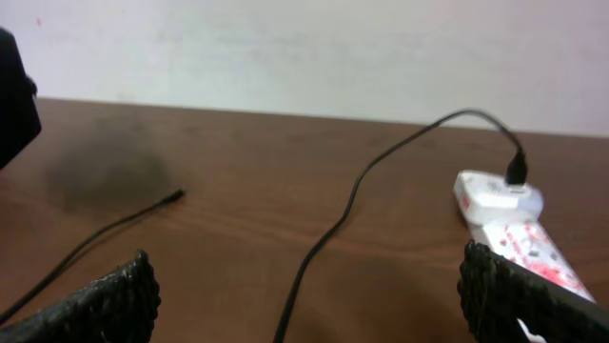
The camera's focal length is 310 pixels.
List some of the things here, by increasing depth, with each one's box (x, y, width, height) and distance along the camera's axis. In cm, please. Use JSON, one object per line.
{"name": "white power strip", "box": [454, 171, 140, 131], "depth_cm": 30.2}
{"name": "black cable", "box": [0, 190, 184, 136], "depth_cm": 30.4}
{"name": "black cable", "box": [273, 109, 253, 234], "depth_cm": 30.6}
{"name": "black plastic object", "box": [505, 151, 23, 34], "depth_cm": 30.7}

